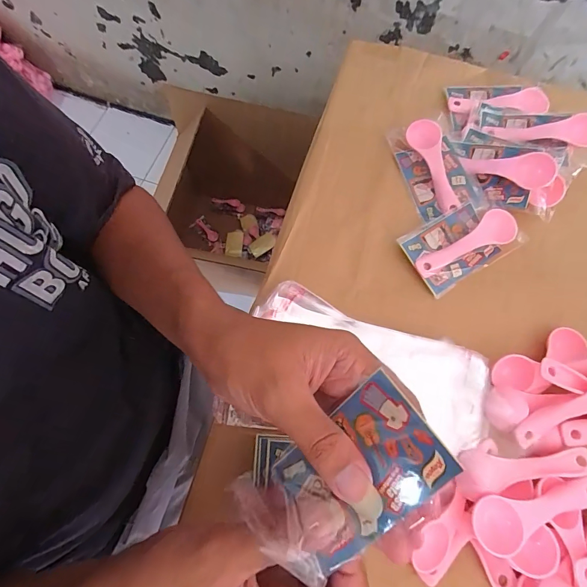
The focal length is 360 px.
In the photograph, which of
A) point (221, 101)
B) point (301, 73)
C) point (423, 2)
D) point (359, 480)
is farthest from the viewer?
point (301, 73)

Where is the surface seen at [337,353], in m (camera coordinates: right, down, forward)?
(0.025, 0.034, 0.201)

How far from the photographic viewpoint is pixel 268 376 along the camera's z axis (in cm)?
18.9

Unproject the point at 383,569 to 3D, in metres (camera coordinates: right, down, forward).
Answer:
(0.067, 0.206, 0.266)

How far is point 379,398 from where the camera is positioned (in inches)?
7.44

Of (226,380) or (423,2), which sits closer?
(226,380)

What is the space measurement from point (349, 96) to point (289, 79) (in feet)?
2.884

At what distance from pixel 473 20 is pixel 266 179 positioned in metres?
0.690

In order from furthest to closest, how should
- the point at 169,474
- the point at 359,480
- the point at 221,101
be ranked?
the point at 221,101 → the point at 169,474 → the point at 359,480

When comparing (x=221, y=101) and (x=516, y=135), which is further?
(x=221, y=101)

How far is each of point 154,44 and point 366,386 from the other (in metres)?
1.486

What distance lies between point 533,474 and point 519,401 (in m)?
0.054

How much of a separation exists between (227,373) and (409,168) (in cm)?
30.5

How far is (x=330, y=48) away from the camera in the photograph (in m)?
1.035

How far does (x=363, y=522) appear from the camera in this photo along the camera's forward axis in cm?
17.6

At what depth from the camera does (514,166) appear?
14.02 inches

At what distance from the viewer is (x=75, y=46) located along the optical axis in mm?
1375

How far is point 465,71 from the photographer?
448 mm

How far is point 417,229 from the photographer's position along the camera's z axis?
1.175ft

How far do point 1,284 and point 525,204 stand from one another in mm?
447

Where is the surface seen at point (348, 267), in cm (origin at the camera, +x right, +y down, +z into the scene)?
(5.4, -2.5, 34.8)

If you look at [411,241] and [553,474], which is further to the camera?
[411,241]

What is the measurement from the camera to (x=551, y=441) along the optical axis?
11.22 inches
